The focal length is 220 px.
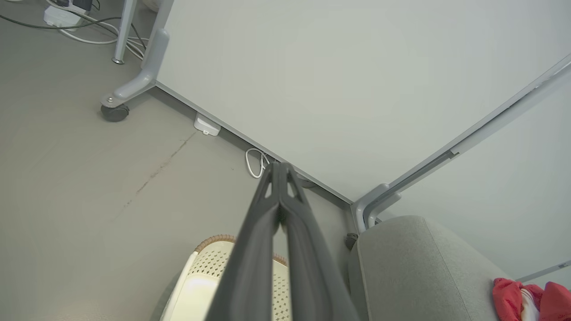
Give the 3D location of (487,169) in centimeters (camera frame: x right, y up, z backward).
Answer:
(74.5, -5.8, -77.8)

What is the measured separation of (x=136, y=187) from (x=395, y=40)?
768mm

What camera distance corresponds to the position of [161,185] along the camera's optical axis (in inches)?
22.23

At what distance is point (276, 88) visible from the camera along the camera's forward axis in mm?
688

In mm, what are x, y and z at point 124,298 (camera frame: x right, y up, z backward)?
(-290, -264, -379)

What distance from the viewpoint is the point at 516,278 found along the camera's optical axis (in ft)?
3.77

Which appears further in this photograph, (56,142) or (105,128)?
(105,128)

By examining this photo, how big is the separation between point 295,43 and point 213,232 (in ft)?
1.83

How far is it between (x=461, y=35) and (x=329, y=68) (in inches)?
13.84

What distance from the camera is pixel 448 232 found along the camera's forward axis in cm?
59.9

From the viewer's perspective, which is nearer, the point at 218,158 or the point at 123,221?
the point at 123,221

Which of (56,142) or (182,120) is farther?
(182,120)

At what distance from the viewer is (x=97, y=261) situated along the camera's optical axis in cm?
39.0

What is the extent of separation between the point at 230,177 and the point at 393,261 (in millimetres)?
535

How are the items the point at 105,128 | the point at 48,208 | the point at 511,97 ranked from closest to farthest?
the point at 48,208
the point at 105,128
the point at 511,97

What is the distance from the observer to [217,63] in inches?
26.00

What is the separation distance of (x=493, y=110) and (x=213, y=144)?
36.47 inches

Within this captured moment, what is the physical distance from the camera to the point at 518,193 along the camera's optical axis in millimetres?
822

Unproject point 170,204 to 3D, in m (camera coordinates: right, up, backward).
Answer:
(-0.289, -0.130, -0.547)

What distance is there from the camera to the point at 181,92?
0.72 meters

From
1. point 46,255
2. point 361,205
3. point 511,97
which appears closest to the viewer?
point 46,255

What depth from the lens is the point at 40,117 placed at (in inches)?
19.19

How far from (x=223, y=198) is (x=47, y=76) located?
0.59 meters
